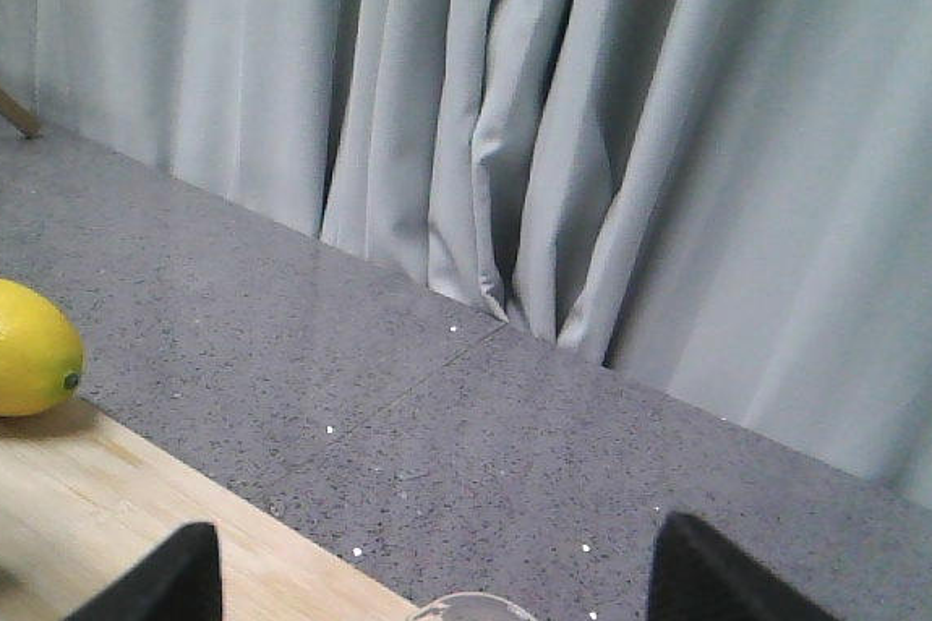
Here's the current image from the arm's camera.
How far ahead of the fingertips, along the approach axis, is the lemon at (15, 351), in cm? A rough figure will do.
Something like 25 cm.
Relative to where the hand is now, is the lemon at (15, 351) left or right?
Easy: left.
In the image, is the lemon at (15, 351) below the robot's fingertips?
No.
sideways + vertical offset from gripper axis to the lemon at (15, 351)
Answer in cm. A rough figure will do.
It's 20 cm to the left and 6 cm down.
